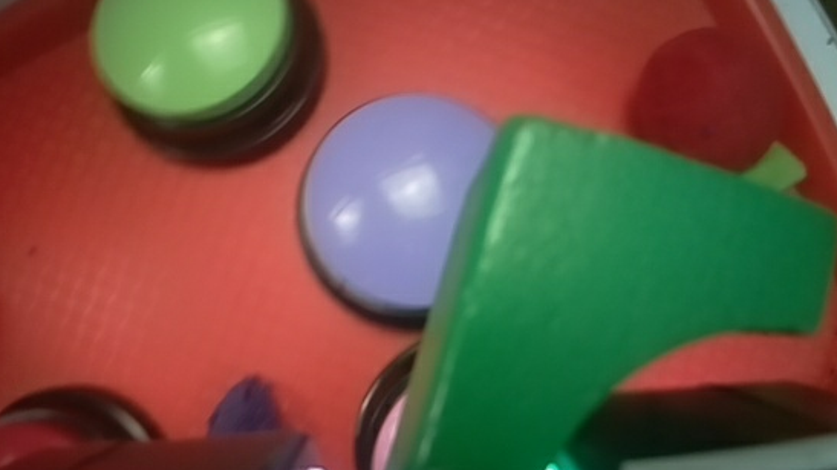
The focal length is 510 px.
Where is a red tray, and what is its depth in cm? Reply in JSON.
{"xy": [126, 270], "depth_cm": 19.3}
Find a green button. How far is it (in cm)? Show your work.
Location: (193, 22)
Edge pixels: (94, 26), (291, 26)
Span in the image = 291 - 94 = 197 px
True span ≈ 7.0 cm
Depth = focal length × true span / span in the image = 510 × 7.0 / 197 = 18.1 cm
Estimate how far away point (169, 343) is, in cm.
19.1
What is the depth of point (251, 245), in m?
0.19
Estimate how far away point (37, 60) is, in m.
0.20
